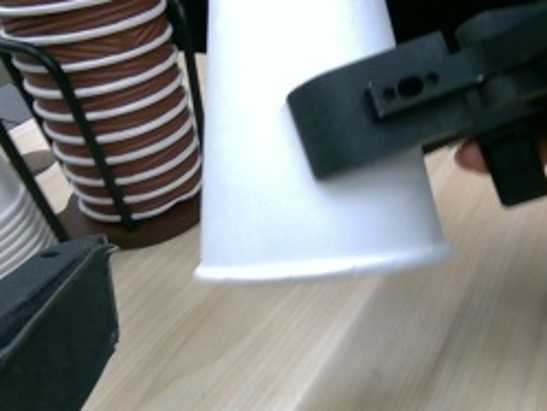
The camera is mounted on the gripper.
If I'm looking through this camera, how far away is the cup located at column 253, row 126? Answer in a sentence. Its depth is about 12.4cm.
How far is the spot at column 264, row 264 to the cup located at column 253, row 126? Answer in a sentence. I get 3.6cm.
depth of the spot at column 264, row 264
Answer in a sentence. It's about 11.8cm away.
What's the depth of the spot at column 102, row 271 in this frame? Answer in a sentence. The depth is 8.7cm.
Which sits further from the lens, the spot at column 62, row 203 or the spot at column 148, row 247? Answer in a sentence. The spot at column 62, row 203 lies farther out.
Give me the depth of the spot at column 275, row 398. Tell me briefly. 20.7cm or so.
